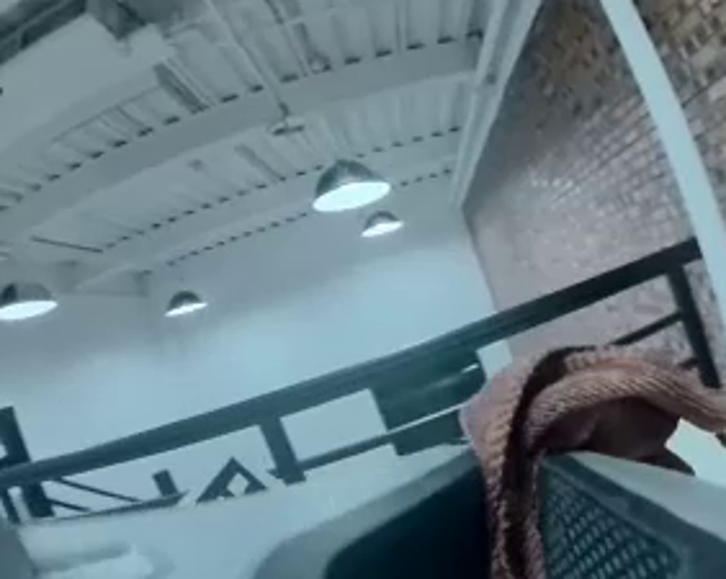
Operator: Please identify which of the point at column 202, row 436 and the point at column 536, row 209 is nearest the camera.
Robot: point at column 202, row 436
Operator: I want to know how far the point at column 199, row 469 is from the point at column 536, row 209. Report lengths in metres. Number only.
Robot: 4.53
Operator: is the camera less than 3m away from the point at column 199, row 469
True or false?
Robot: False.
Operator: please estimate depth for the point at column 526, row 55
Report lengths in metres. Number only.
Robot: 1.93
